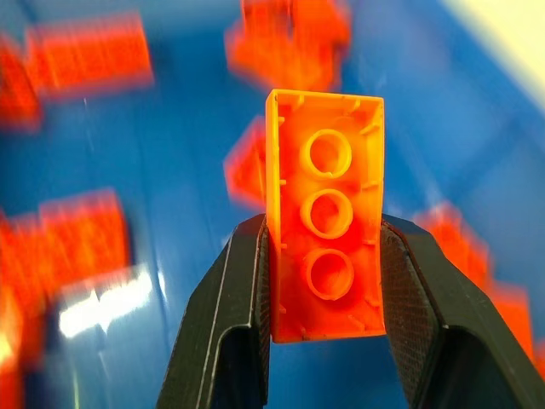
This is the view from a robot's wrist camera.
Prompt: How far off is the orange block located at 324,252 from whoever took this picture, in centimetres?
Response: 8.6 cm

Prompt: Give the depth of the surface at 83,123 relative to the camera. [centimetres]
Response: 18.8 cm

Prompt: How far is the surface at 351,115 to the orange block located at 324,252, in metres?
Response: 0.039 m

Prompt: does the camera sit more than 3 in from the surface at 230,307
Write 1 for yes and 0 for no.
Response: 0

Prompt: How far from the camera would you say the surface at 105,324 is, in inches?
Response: 5.2 in

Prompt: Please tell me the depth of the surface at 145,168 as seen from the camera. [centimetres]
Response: 17.5 cm

